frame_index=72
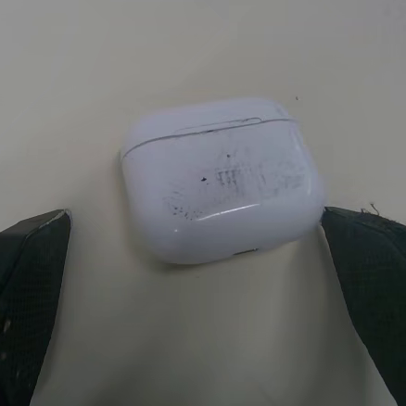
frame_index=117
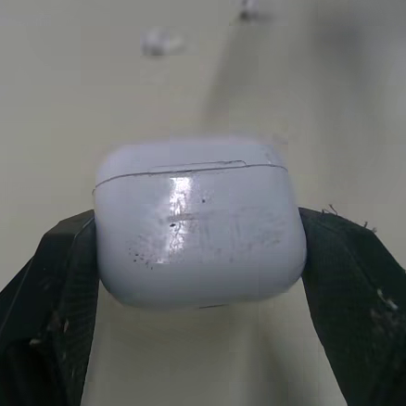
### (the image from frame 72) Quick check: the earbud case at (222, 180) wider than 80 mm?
no

